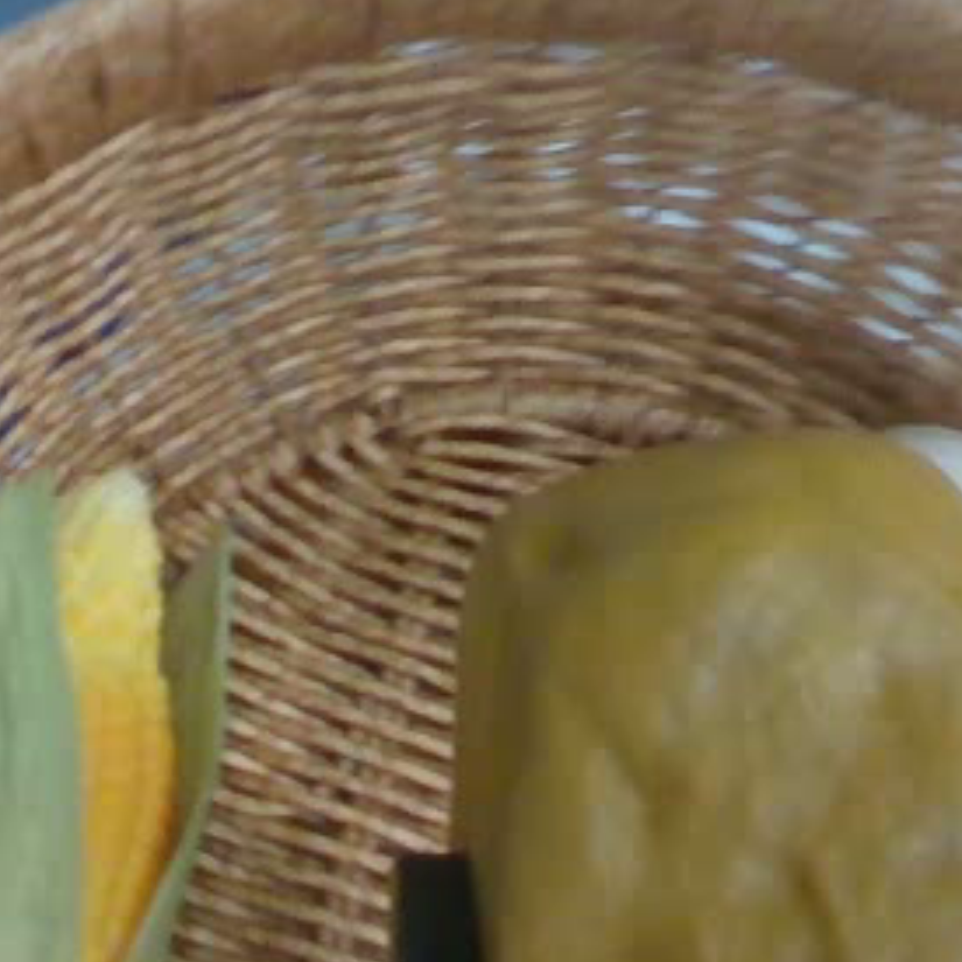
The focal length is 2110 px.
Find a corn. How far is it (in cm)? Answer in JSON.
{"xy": [106, 536], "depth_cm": 29.8}
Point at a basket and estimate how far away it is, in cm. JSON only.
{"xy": [425, 197], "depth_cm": 32.3}
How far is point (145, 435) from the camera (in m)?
0.33
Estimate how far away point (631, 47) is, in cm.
30.0
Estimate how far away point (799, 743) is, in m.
0.15
